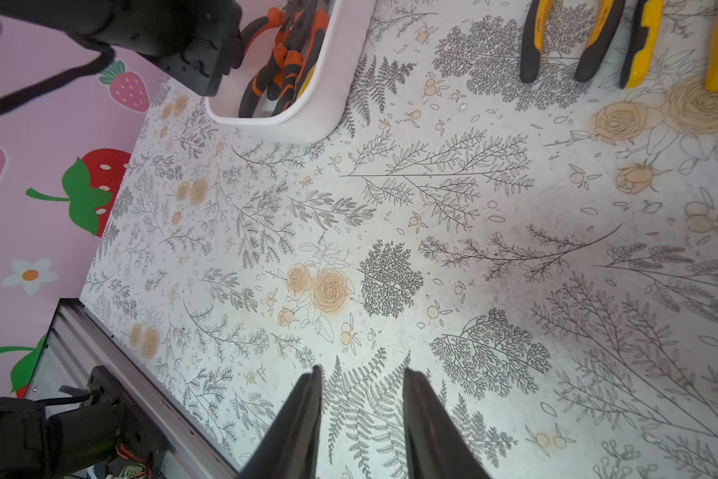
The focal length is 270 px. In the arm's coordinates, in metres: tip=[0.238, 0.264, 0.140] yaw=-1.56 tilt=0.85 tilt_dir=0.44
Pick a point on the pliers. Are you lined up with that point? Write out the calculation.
Pliers: pixel (590, 61)
Spot straight below the gripper: (432, 353)
Offset right in the image ≈ 0.127 m
Offset up in the image ≈ 0.187 m
Image right, in the arm's axes = (cos(yaw), sin(yaw)) = (cos(-1.56), sin(-1.56)) = (0.011, -1.000)
Image up, in the arm's axes = (-sin(yaw), cos(yaw)) = (1.000, 0.011)
Move = offset right × image right + offset up × image up = 0.127 × (0.011, -1.000) + 0.187 × (1.000, 0.011) = (0.188, -0.125) m
New position = tip + move = (0.238, 0.264) + (0.188, -0.125) = (0.426, 0.139) m
Length of the move = √(0.188² + (-0.125)²) = 0.226 m
Lined up (within 0.02 m)? 0.226 ≥ 0.02, so no
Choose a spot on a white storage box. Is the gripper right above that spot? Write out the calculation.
White storage box: pixel (306, 123)
Spot straight below the gripper: (432, 353)
Offset right in the image ≈ -0.101 m
Offset up in the image ≈ 0.197 m
Image right, in the arm's axes = (cos(yaw), sin(yaw)) = (cos(-1.56), sin(-1.56)) = (0.011, -1.000)
Image up, in the arm's axes = (-sin(yaw), cos(yaw)) = (1.000, 0.011)
Move = offset right × image right + offset up × image up = -0.101 × (0.011, -1.000) + 0.197 × (1.000, 0.011) = (0.196, 0.103) m
New position = tip + move = (0.238, 0.264) + (0.196, 0.103) = (0.434, 0.367) m
Length of the move = √(0.196² + 0.103²) = 0.221 m
Lined up (within 0.02 m)? 0.221 ≥ 0.02, so no
